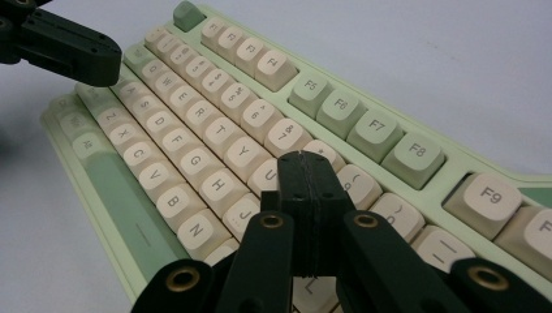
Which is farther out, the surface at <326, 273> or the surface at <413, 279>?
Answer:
The surface at <326, 273> is more distant.
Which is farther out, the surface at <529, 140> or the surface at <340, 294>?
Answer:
The surface at <529, 140> is more distant.
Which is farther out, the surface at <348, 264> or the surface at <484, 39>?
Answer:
The surface at <484, 39> is more distant.
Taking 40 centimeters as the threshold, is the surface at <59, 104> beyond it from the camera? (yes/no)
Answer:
No.
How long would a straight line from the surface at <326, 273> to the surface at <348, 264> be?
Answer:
Looks like 1.1 centimeters.
